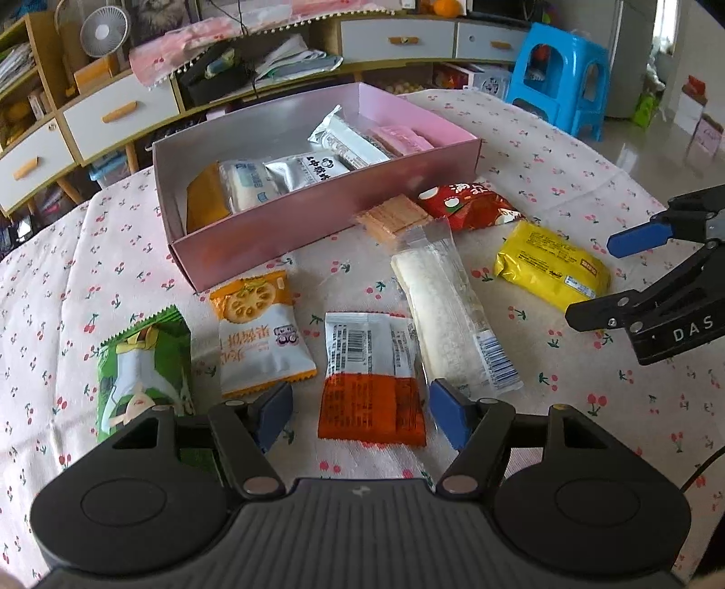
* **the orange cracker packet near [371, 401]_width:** 0.04 metres.
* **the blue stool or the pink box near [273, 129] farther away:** The blue stool.
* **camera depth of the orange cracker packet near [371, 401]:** 0.15 metres.
